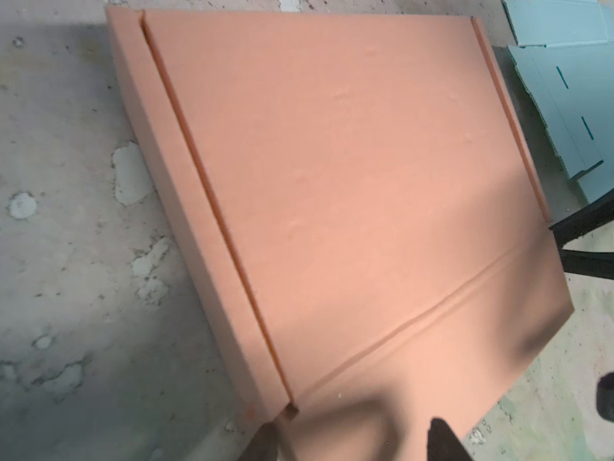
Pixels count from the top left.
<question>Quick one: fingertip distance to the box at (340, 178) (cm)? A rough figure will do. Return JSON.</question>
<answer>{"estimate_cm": 7}</answer>
